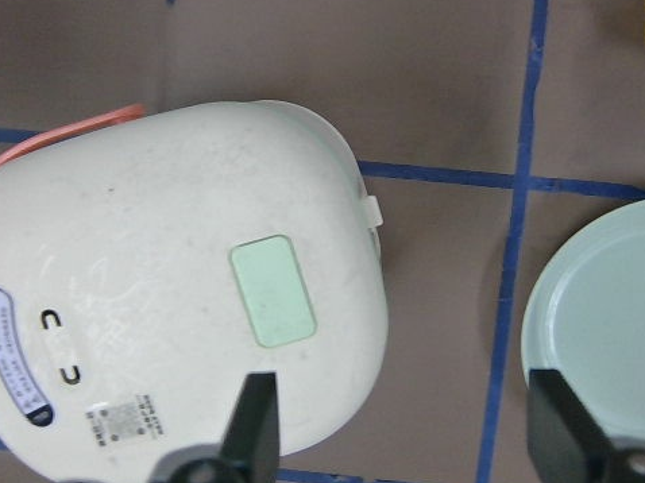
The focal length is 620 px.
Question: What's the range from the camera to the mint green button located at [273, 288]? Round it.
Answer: ~0.25m.

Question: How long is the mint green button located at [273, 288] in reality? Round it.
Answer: ~0.04m.

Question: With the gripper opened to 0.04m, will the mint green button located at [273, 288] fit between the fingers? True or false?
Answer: True.

